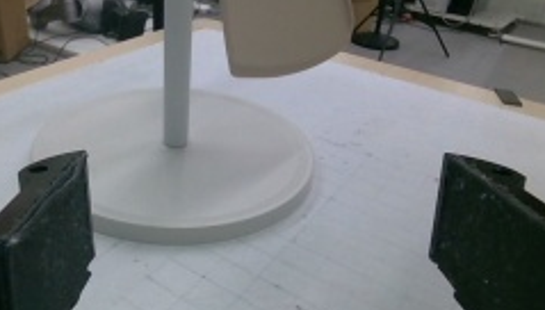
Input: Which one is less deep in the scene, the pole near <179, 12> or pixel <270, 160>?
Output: The pole near <179, 12>.
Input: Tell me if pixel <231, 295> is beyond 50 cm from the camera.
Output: No.
